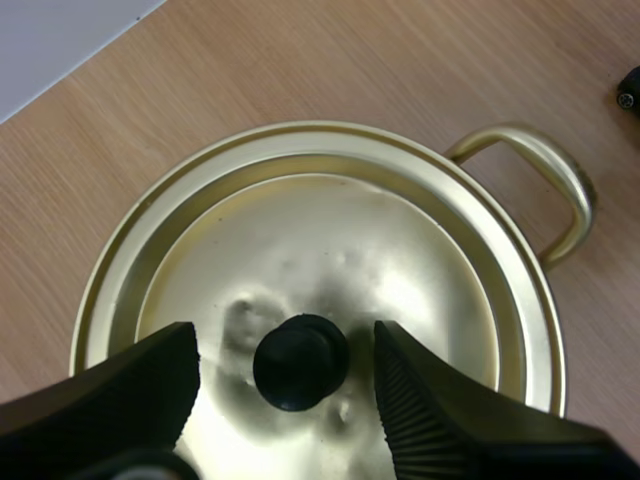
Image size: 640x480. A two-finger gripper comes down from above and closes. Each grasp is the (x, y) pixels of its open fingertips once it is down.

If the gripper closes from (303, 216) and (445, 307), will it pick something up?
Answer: No

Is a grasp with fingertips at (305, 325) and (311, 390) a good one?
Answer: No

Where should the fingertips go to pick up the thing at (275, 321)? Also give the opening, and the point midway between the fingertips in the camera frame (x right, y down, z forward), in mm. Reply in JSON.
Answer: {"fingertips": [[302, 283], [315, 438]], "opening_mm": 50, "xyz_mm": [-6, 40, 130]}

